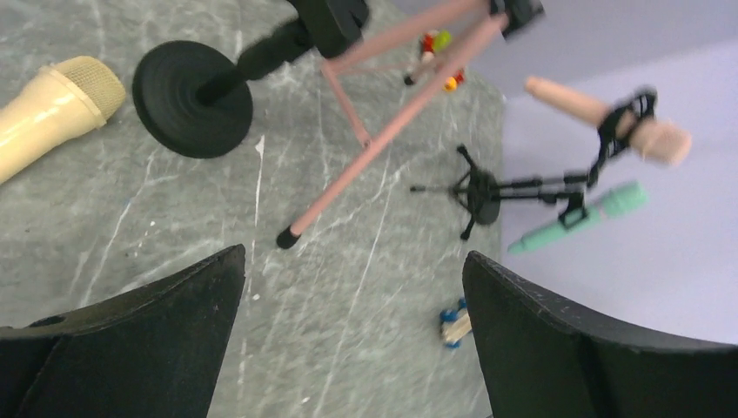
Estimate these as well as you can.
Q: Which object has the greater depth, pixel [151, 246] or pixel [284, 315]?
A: Pixel [284, 315]
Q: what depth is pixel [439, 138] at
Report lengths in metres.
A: 0.670 m
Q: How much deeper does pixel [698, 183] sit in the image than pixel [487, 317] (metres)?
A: 0.527 m
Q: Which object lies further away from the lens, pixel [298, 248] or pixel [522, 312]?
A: Pixel [298, 248]
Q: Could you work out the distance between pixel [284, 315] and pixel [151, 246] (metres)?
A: 0.161 m
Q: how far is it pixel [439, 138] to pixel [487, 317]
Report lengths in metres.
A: 0.582 m
